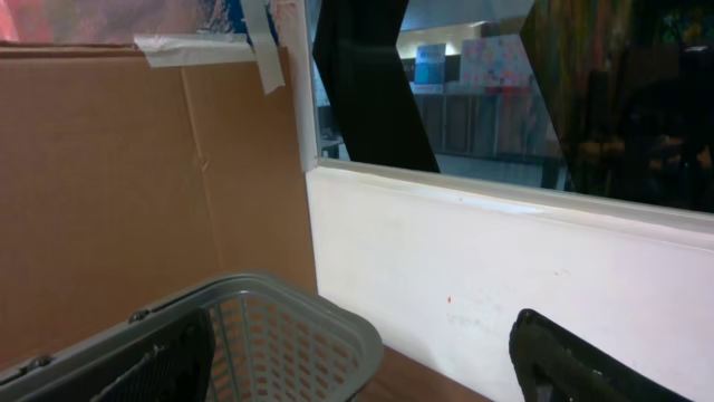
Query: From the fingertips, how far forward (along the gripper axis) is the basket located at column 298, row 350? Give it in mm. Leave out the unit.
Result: 282
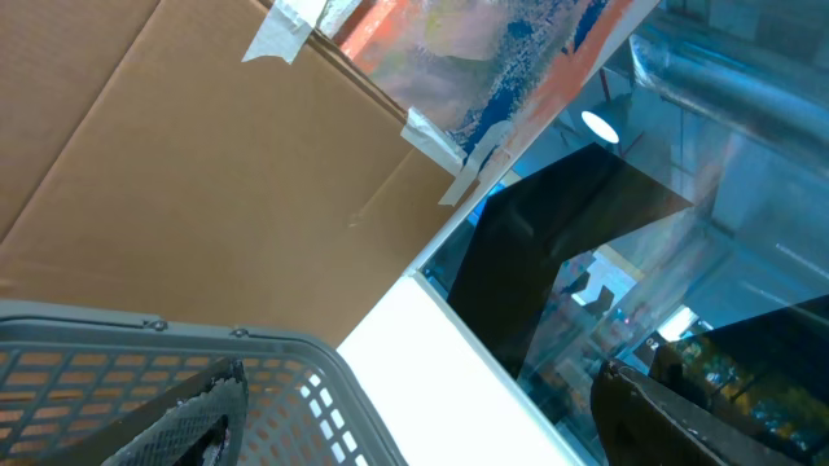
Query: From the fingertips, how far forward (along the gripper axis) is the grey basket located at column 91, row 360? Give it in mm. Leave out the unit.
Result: 226
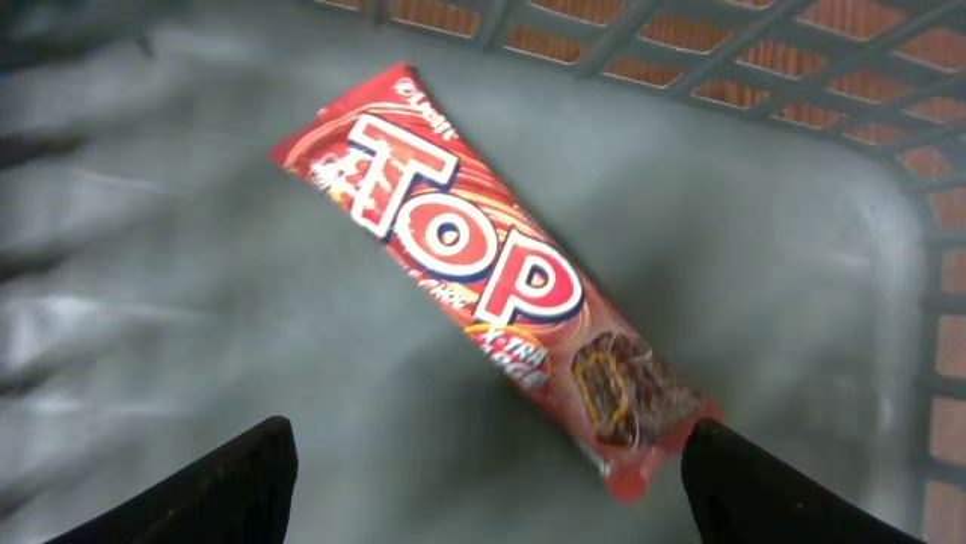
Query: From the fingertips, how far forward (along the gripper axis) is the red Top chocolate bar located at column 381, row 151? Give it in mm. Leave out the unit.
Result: 83
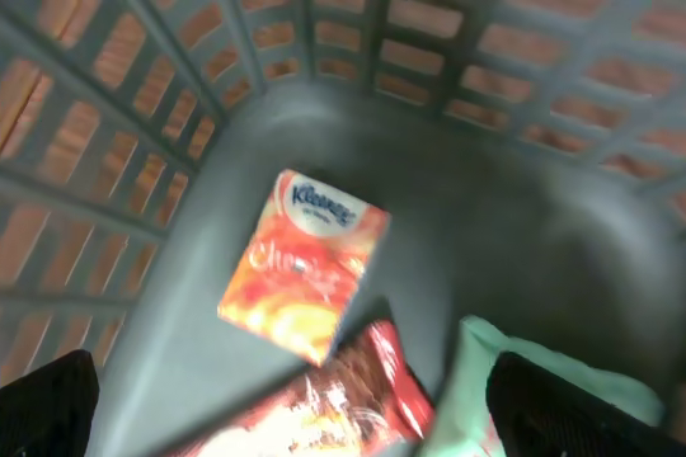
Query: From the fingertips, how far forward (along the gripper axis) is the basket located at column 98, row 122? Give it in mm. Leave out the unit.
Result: 66
